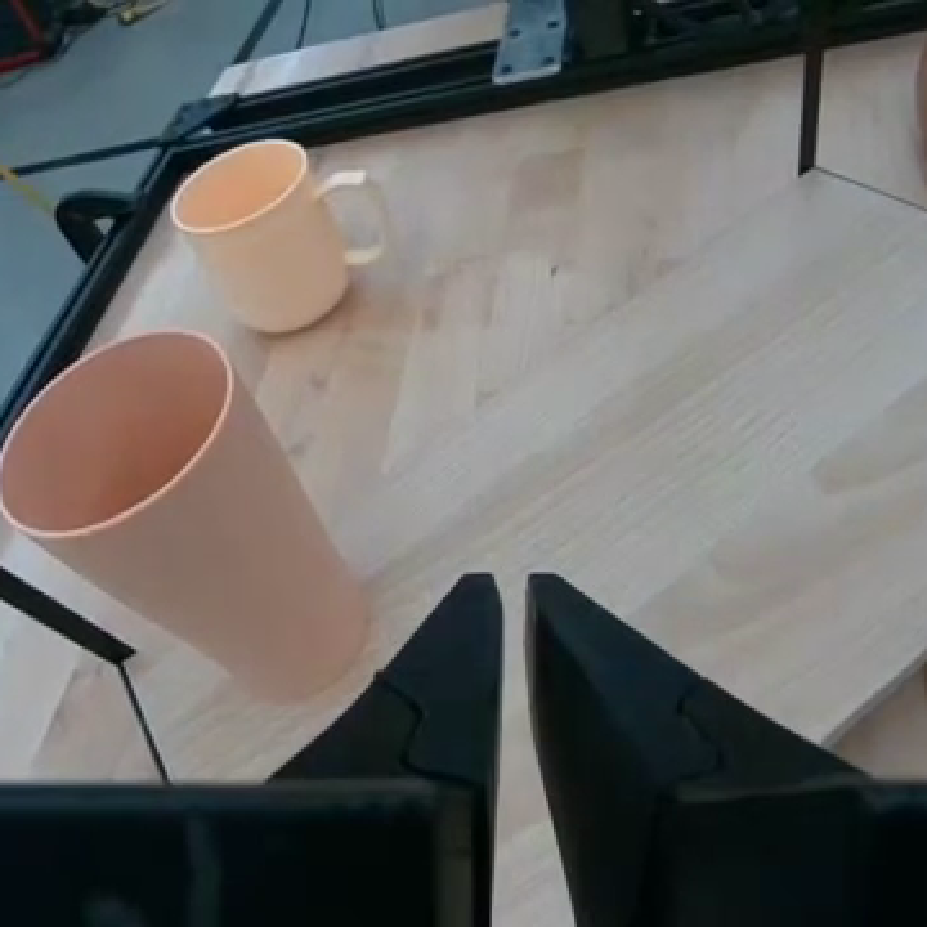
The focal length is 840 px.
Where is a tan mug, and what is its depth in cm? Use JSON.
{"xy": [256, 220], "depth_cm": 45.4}
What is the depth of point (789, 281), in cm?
37.0
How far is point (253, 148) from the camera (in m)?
0.495
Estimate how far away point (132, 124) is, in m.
2.980
